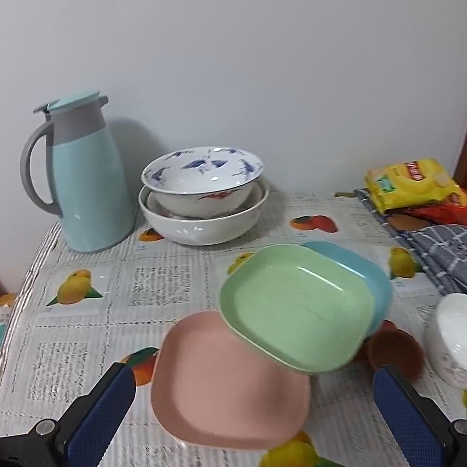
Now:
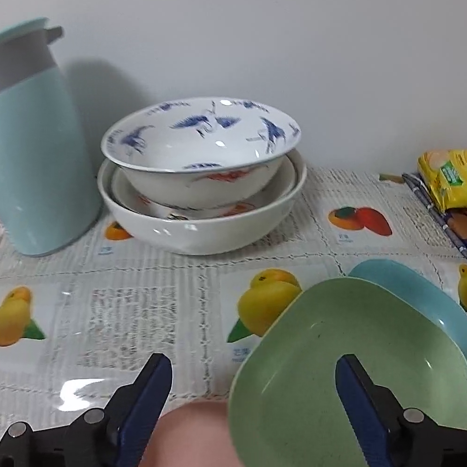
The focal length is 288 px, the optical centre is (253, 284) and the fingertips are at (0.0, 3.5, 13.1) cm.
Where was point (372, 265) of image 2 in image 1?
[312, 246]
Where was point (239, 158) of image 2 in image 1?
[226, 186]
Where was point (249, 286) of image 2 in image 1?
[234, 261]
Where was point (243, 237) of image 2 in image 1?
[230, 233]
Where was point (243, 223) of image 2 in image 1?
[229, 223]
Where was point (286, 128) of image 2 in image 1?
[255, 165]
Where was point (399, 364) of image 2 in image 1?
[320, 289]
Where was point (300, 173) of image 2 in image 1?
[265, 192]
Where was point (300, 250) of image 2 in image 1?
[268, 242]
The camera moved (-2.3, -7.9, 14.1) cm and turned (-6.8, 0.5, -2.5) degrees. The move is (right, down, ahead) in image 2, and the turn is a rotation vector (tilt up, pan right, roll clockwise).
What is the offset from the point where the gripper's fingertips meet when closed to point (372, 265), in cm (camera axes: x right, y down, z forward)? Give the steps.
Match in image 1: (312, 246)
Lens distortion: too large to triangulate
Depth by eye ~ 23.6 cm
Right of the camera ~ 10.4 cm
Down from the camera ~ -1.7 cm
From the fingertips = (right, down, depth) - fingertips = (10.4, -1.7, 23.6) - (0.0, 3.5, 13.1) = (10.4, -5.2, 10.5) cm
Would closing now pinch that exact spot? no
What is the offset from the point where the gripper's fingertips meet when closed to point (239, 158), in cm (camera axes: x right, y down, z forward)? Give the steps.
Match in image 1: (226, 186)
Lens distortion: too large to triangulate
Depth by eye ~ 29.9 cm
Right of the camera ~ -1.6 cm
Down from the camera ~ -14.2 cm
From the fingertips = (right, down, depth) - fingertips = (-1.6, -14.2, 29.9) - (0.0, 3.5, 13.1) = (-1.6, -17.7, 16.8) cm
Would closing now pinch that exact spot? no
